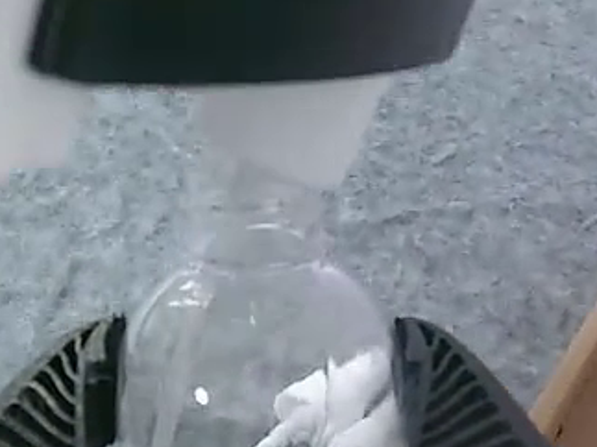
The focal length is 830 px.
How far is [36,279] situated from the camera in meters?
0.277

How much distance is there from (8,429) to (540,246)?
0.227m

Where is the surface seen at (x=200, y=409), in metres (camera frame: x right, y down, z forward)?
(-0.015, 0.027, 0.126)

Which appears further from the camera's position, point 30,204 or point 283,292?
point 30,204

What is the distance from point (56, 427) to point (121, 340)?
0.84 inches

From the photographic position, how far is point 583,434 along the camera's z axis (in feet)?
0.858

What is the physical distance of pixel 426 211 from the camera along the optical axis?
30.4 centimetres

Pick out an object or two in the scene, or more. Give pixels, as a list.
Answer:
- clear bottle (219,370)

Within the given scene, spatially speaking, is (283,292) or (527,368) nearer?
(283,292)

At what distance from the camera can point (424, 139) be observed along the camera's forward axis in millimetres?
327

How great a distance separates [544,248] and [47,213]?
6.91 inches

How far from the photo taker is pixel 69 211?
0.975 ft

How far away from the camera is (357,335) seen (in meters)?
0.124

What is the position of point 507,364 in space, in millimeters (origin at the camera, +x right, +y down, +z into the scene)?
(65, 44, 265)

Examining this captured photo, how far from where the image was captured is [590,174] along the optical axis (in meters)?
0.317

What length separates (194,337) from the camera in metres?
0.126

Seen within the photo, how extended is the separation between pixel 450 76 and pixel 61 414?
0.278 metres

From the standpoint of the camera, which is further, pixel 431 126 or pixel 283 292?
pixel 431 126
